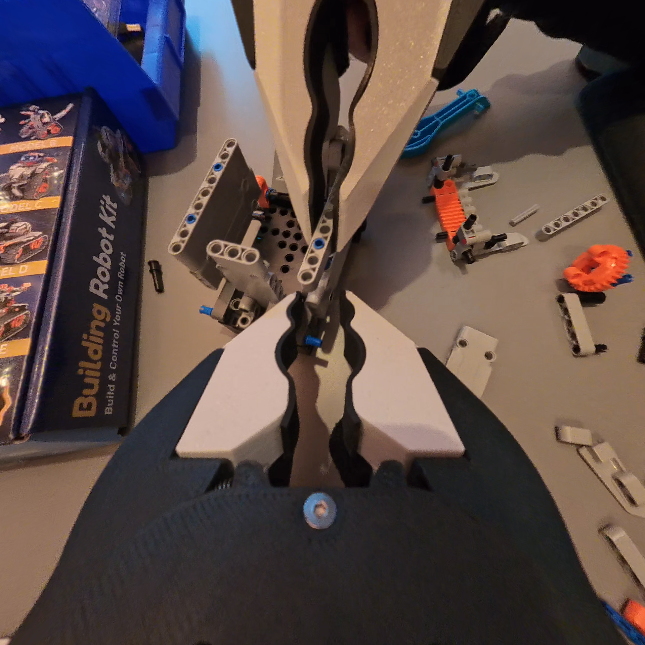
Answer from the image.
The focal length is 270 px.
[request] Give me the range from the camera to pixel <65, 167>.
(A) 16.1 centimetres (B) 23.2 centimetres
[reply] (A)
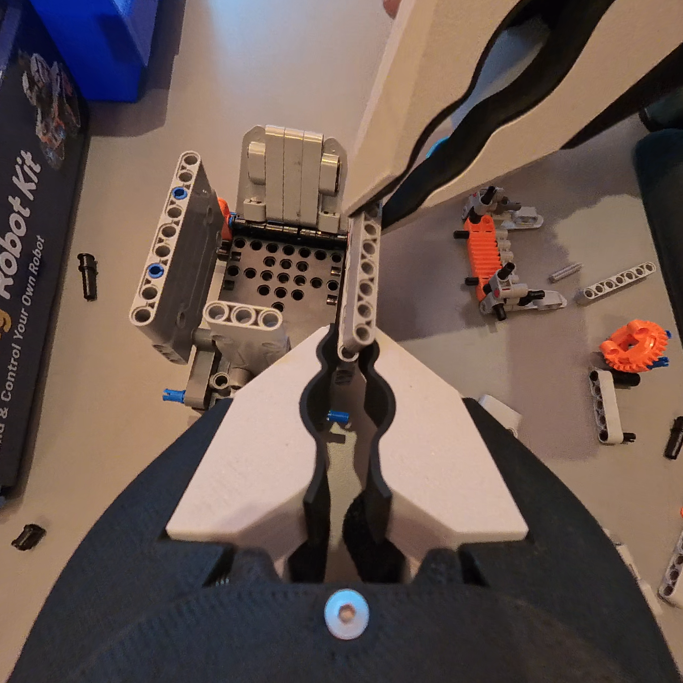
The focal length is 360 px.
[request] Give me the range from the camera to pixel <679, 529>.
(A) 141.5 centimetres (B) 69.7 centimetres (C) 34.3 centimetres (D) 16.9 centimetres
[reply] (D)
